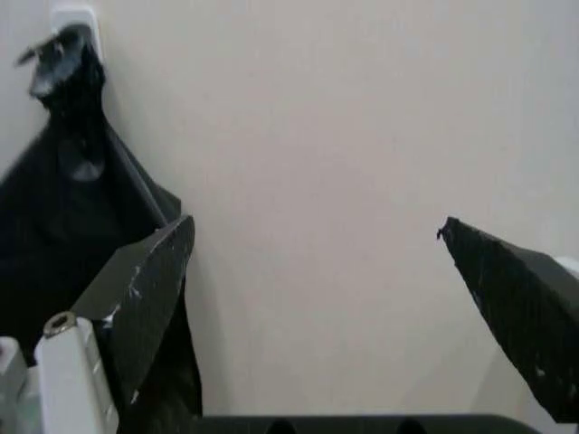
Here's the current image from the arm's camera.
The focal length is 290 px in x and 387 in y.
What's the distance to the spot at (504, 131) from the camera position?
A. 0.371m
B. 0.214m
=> A
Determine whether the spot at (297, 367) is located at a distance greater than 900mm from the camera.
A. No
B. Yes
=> A
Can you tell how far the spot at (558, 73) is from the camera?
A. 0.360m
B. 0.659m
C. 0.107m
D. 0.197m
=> A
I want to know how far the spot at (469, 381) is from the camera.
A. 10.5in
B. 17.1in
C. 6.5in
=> B
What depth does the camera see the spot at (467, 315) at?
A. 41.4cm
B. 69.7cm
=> A
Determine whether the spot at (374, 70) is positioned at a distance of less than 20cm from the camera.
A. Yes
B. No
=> B
